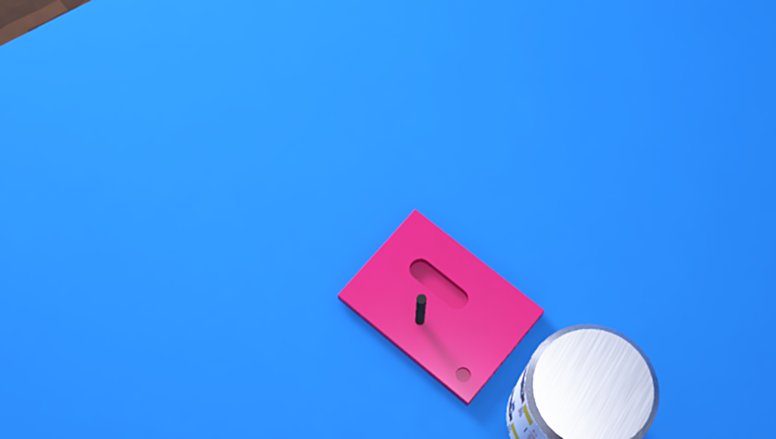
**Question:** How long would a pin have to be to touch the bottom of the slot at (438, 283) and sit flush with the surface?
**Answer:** roughly 0.3 inches

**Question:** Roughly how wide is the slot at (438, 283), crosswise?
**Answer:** roughly 0.6 inches

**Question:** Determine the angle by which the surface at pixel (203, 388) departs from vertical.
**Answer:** roughly 90°

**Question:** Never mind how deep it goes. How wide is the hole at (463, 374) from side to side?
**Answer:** roughly 0.4 inches

